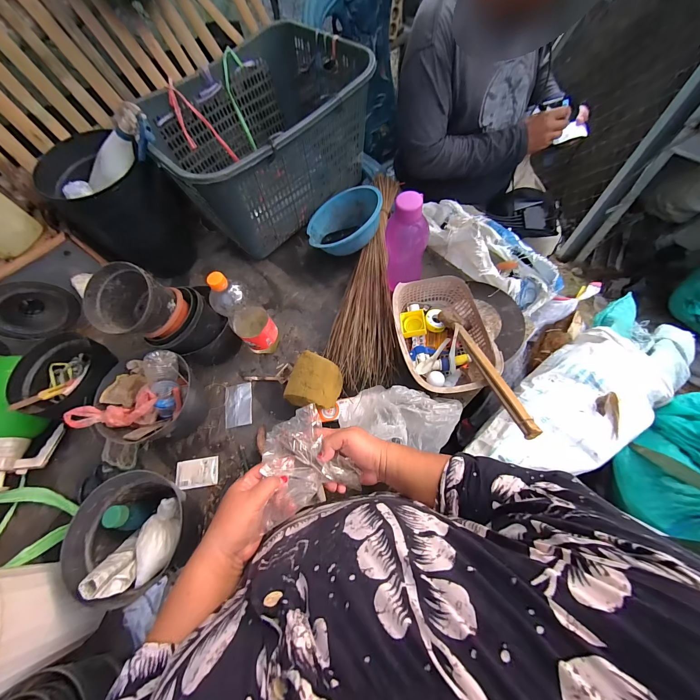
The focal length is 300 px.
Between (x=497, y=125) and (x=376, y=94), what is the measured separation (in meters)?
0.47

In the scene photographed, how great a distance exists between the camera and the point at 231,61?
82.1 cm

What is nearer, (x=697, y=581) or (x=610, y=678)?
(x=610, y=678)

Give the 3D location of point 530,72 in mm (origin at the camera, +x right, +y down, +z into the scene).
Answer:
(478, -737, 797)

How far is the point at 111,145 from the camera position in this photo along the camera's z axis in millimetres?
656

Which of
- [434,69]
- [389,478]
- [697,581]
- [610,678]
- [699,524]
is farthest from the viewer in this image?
[434,69]

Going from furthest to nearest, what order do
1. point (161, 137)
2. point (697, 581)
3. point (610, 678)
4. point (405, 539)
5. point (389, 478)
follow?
point (161, 137)
point (389, 478)
point (405, 539)
point (697, 581)
point (610, 678)

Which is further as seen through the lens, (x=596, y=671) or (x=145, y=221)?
(x=145, y=221)

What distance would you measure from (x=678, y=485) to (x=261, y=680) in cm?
85.3

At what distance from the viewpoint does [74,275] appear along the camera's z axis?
2.458 ft

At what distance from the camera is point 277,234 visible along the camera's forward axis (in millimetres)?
835

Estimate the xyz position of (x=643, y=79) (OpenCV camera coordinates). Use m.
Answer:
(1.010, -0.934, 1.035)

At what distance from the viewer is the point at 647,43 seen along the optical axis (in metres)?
1.00

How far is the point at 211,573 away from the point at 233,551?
2.8 cm

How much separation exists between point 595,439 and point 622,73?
4.408 feet

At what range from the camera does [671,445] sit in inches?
25.58

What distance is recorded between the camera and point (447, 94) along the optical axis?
2.463 ft

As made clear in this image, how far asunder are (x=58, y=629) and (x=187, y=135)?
1.10 meters

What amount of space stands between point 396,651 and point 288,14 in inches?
62.52

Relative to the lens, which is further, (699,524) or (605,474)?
(605,474)

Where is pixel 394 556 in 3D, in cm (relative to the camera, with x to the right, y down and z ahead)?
(3.4, 15.9, 23.1)

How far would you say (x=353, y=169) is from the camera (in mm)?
896

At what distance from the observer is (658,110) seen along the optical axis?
100.6cm
